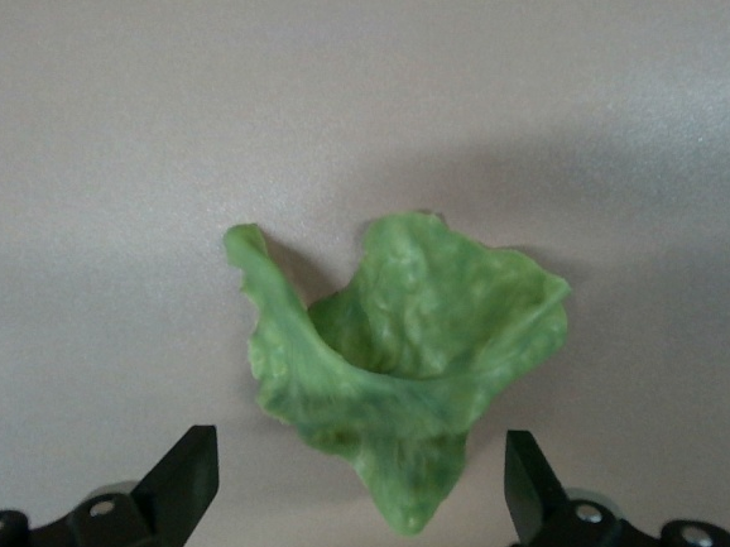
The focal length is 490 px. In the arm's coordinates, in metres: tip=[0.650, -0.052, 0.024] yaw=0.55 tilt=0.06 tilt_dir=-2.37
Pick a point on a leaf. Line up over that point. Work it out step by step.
Leaf: at (402, 377)
Going straight down, the gripper lands at: (364, 444)
Offset right in the picture ≈ 0.013 m
Offset up in the picture ≈ 0.026 m
Picture right, in the arm's axes = (cos(yaw), sin(yaw)) = (cos(0.55), sin(0.55)) = (0.853, 0.523)
Picture up, in the arm's axes = (-sin(yaw), cos(yaw)) = (-0.523, 0.853)
Move = offset right · picture right + offset up · picture up = 0.013 · (0.853, 0.523) + 0.026 · (-0.523, 0.853) = (-0.003, 0.029) m
New position = tip + move = (0.650, -0.052) + (-0.003, 0.029) = (0.647, -0.023) m
Distance to move = √((-0.003)² + 0.029²) = 0.029 m
Lined up already (within 0.02 m)? 0.029 ≥ 0.02, so no
